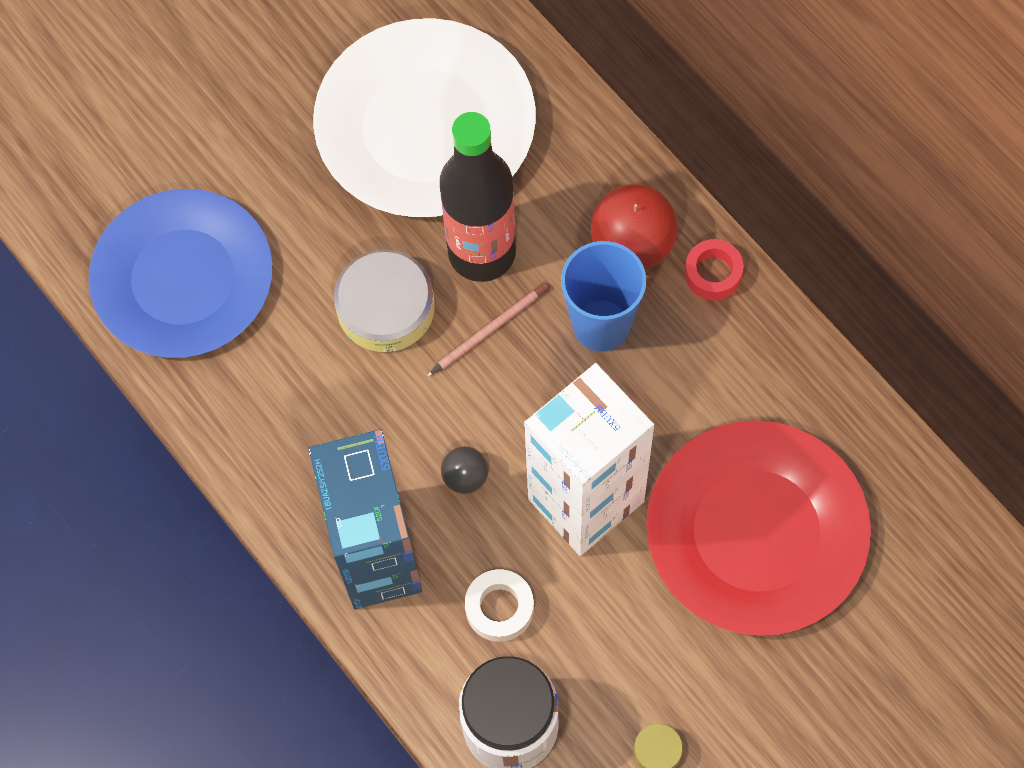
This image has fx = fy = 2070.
Operator: If I'm looking through this camera, how far away is the pen at (490,328)?
Robot: The depth is 1.79 m.
Operator: What's the depth to the spot at pixel (409,84)?
Robot: It's roughly 1.88 m from the lens.
Operator: What's the distance from my viewpoint to the cup at (603,292)?
Robot: I'd estimate 1.79 m.
